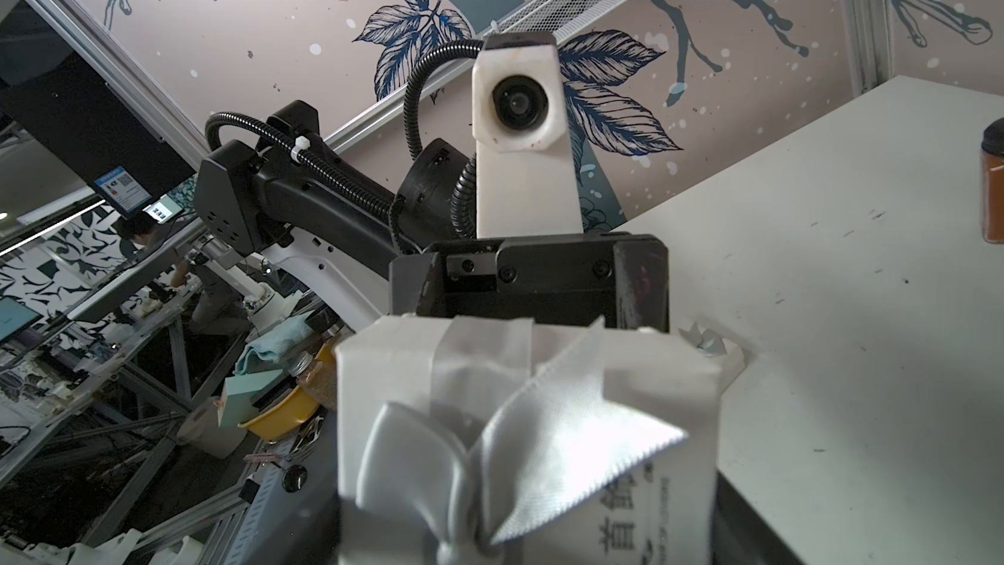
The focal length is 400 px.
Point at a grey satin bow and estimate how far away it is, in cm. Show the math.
Pixel: (562, 440)
Edges: (406, 521), (604, 368)
Size in pixels = sqrt((604 - 406)**2 + (521 - 368)**2) = 250 px
True size ~ 4.6 cm
Depth = focal length * true size / size in pixels = 400 * 4.6 / 250 = 7.4 cm
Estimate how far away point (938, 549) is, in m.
0.261
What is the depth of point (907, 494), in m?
0.287
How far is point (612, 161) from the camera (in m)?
0.740
